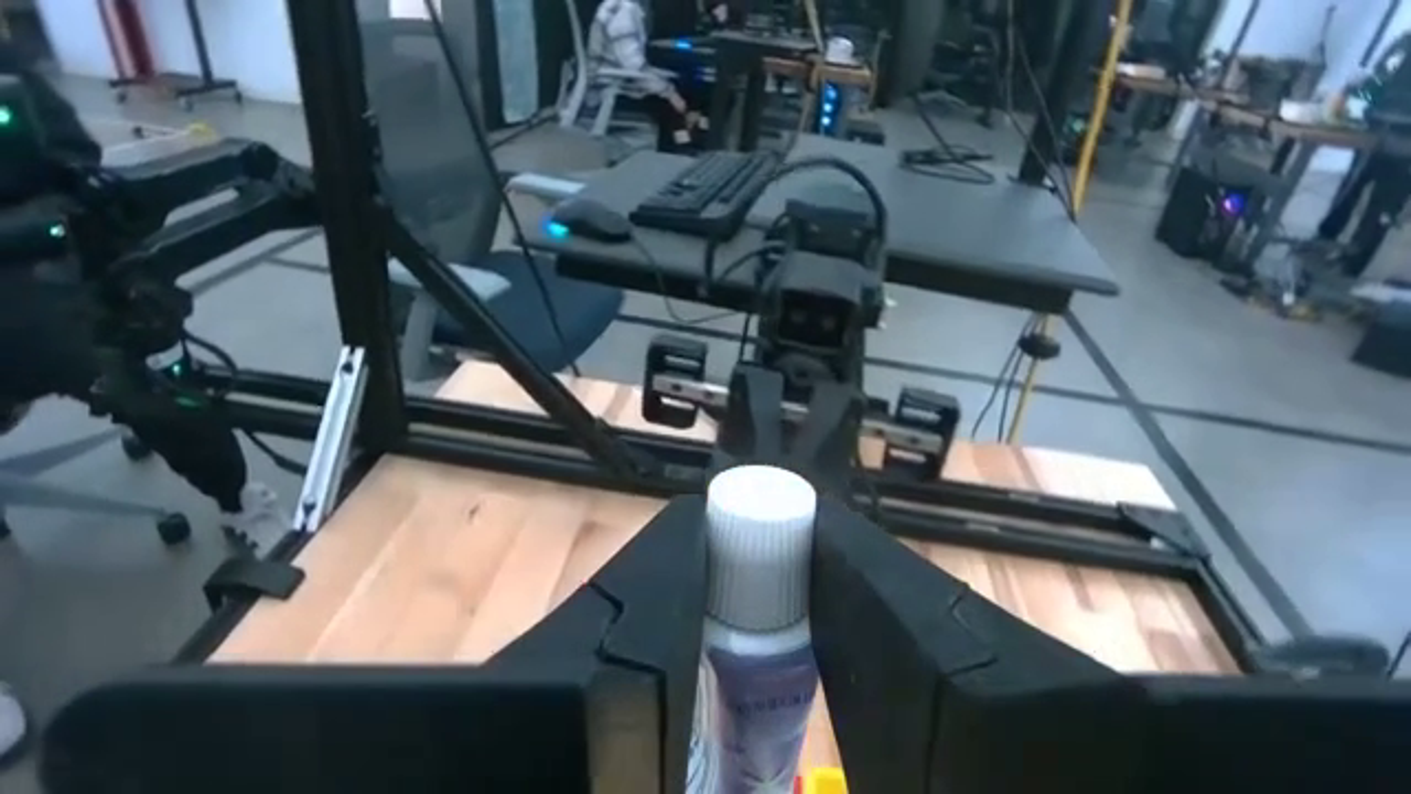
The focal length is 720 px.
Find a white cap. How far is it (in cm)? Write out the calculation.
Location: (761, 499)
Edges: (761, 466), (761, 629)
Size in the image = 629 - 466 = 163 px
Real size ≈ 2.2 cm
Depth = focal length · real size / size in the image = 720 · 2.2 / 163 = 9.7 cm
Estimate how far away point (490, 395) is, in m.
0.75
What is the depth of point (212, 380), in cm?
67.9
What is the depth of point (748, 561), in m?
0.09
